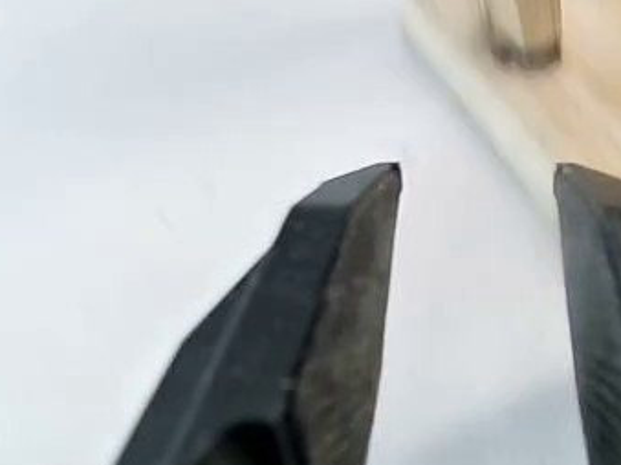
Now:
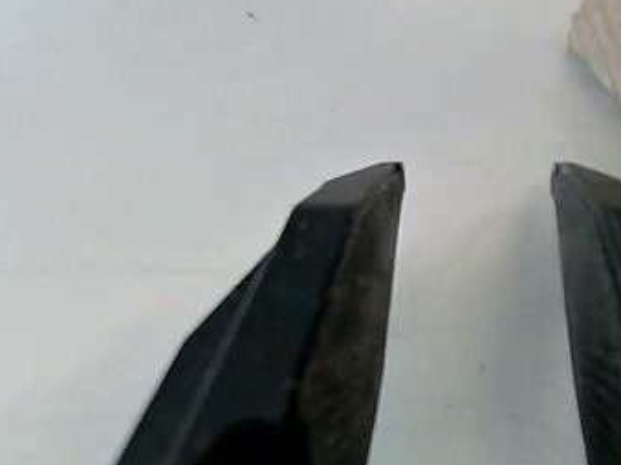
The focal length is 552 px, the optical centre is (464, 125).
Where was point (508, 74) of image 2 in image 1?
hidden
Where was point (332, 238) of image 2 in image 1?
on the gripper
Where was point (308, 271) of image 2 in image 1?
on the gripper
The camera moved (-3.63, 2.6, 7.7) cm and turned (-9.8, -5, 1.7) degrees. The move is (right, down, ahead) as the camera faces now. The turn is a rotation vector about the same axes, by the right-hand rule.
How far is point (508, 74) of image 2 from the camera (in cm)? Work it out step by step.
Same point in image 1: hidden, so can't triangulate
Depth: about 12.4 cm
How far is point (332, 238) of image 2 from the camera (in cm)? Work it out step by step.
Same point in image 1: it moves with the camera, so can't triangulate
Depth: about 6.9 cm
